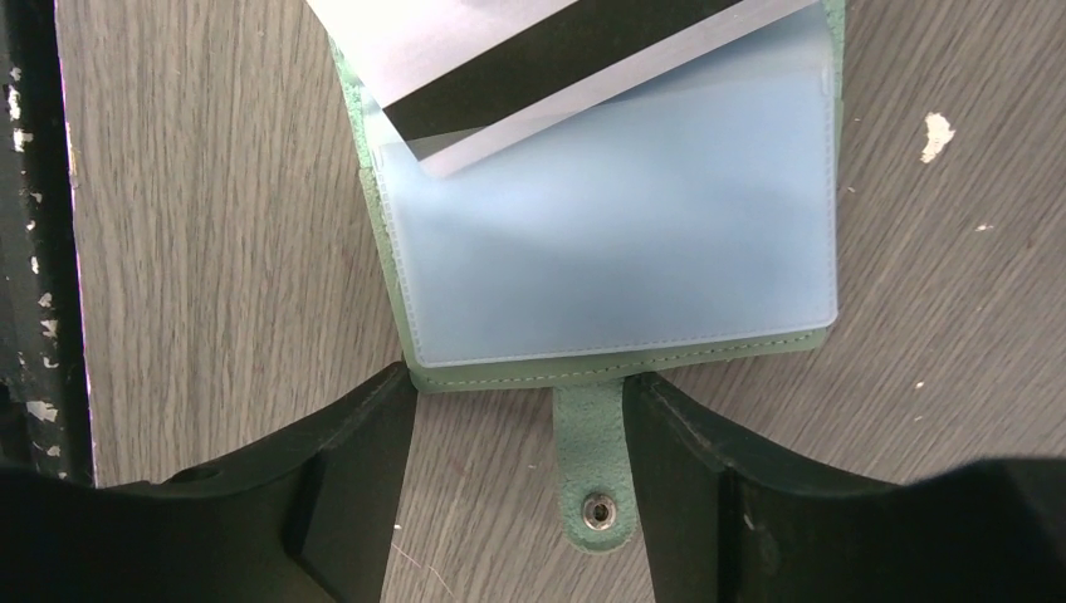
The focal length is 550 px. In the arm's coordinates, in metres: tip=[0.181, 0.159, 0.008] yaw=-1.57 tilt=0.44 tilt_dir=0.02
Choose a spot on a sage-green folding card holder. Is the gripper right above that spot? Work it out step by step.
Sage-green folding card holder: at (620, 254)
Where the gripper would land: (515, 374)
Gap right in the picture ≈ 0.023 m
Gap up in the picture ≈ 0.041 m
Picture right, in the arm's axes = (cos(yaw), sin(yaw)) = (cos(-1.57), sin(-1.57)) = (0.001, -1.000)
Picture up, in the arm's axes = (-sin(yaw), cos(yaw)) = (1.000, 0.001)
Move = gap right · picture right + gap up · picture up = 0.023 · (0.001, -1.000) + 0.041 · (1.000, 0.001) = (0.041, -0.023) m
New position = tip + move = (0.181, 0.159) + (0.041, -0.023) = (0.222, 0.136) m
Length of the move = √(0.041² + (-0.023)²) = 0.047 m
Lined up (within 0.02 m)? 0.047 ≥ 0.02, so no
